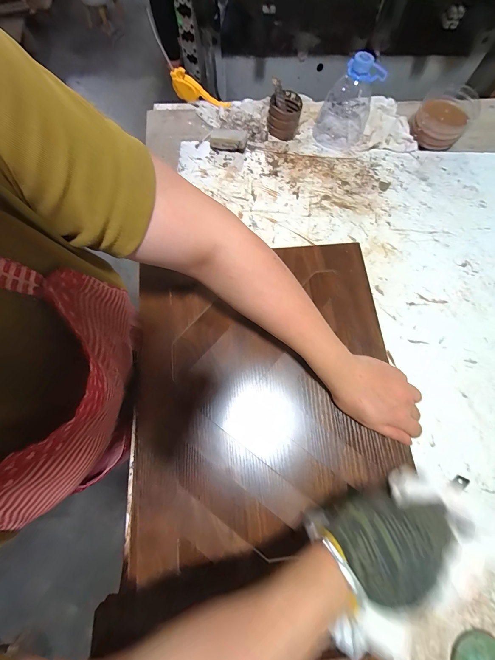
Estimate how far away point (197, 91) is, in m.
0.572
